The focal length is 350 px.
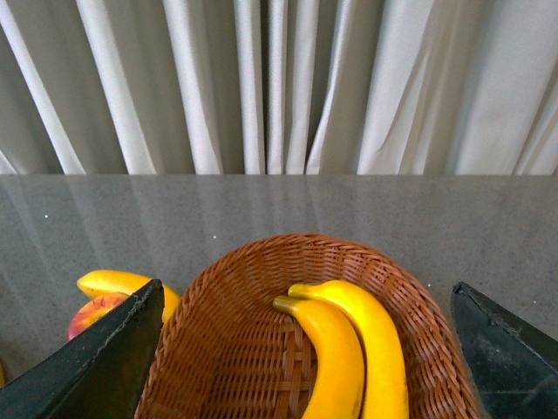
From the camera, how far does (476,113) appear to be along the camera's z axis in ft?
1.931

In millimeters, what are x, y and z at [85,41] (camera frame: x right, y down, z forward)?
(-331, -293, 586)

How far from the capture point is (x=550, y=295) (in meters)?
0.407

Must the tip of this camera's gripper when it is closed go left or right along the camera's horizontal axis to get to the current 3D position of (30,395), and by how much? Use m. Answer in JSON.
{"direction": "left", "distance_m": 0.050}

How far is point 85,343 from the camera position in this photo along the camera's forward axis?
0.071m

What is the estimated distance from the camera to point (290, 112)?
1.994 feet

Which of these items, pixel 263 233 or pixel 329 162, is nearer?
pixel 263 233

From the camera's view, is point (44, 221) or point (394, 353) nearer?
point (394, 353)

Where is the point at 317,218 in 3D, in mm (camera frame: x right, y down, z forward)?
(61, 8, 551)

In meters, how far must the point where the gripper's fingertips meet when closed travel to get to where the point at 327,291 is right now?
0.265

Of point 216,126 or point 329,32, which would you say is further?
point 216,126

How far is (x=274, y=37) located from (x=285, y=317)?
41.6cm

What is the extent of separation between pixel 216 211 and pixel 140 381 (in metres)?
0.494

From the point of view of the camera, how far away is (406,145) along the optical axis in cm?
62.3

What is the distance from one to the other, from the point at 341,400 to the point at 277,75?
481mm

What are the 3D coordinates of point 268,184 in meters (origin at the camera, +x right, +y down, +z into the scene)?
(-0.019, -0.054, 0.650)

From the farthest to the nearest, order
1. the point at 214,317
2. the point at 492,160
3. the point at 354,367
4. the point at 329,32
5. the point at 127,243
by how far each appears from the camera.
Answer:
1. the point at 492,160
2. the point at 329,32
3. the point at 127,243
4. the point at 214,317
5. the point at 354,367

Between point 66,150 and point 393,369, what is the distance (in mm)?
681

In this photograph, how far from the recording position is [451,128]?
0.632 m

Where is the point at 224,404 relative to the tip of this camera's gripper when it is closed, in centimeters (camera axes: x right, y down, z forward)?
(-5.5, 14.2, 19.7)

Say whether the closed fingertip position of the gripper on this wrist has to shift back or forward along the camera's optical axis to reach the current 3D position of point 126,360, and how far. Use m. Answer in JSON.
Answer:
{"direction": "back", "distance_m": 0.022}

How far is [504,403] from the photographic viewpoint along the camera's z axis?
7.9 cm

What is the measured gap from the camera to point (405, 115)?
0.592 meters

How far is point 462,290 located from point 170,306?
0.314 meters

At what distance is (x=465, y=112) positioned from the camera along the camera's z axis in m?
0.605

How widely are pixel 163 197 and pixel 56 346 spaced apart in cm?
30.7

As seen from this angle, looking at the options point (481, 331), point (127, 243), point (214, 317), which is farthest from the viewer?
point (127, 243)
